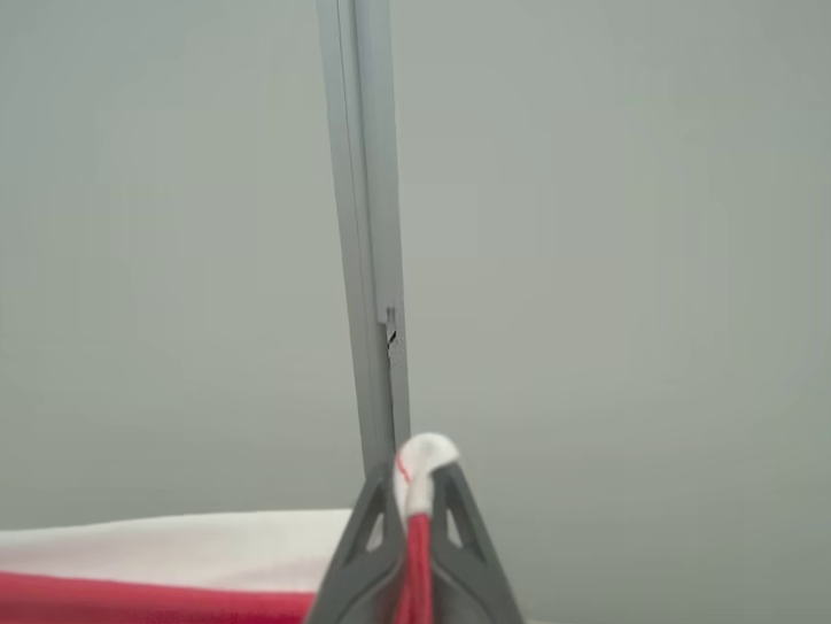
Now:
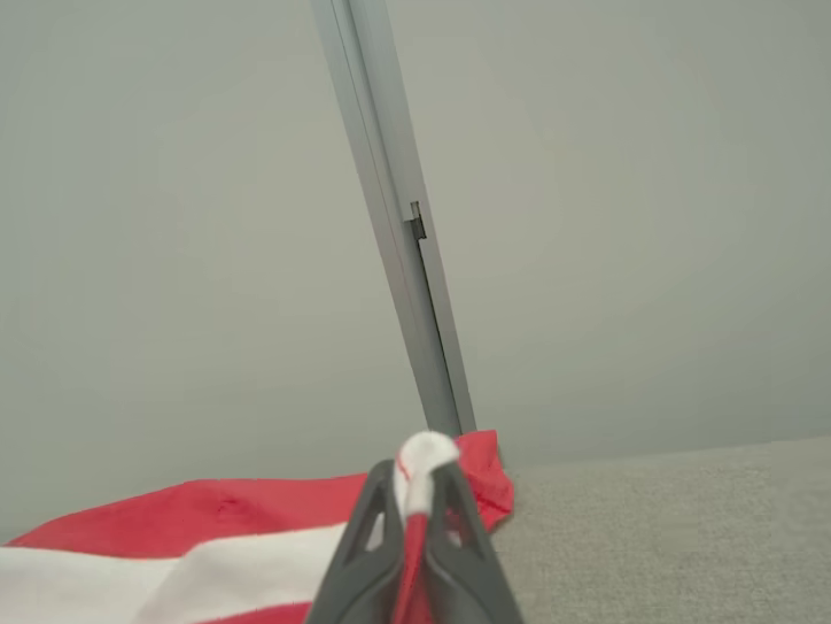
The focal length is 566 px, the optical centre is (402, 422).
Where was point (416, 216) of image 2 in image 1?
[390, 324]
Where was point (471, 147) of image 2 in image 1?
[451, 272]
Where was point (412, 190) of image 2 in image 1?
[390, 291]
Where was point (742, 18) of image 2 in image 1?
[717, 218]
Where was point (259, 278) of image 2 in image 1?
[229, 341]
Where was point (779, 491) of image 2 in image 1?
out of view
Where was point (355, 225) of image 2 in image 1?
[330, 314]
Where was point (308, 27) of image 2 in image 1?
[319, 127]
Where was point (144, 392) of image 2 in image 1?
[93, 421]
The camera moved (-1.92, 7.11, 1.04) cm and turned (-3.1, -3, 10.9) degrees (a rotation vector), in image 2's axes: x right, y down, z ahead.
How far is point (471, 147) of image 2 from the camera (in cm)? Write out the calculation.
Match in image 1: (451, 272)
Lens distortion: small
With the camera's turn undone = (451, 272) rotated by (3.1, 3, -10.9) degrees = (449, 229)
Parallax in y = 229 - 147 = 82 px
Pixels from centre = 229 - 422 = -193 px
Depth = (focal length × move down - pixels from centre × move ahead) / parallax = (566 × 7.11 - (-193) × 1.04) / 82 = (4024.26 - (-200.72)) / 82 = 4224.98 / 82 = 51.5 cm
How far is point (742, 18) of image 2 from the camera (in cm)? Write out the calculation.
Match in image 1: (717, 218)
Lens distortion: too large to triangulate
Depth by eye ≈ 41.9 cm
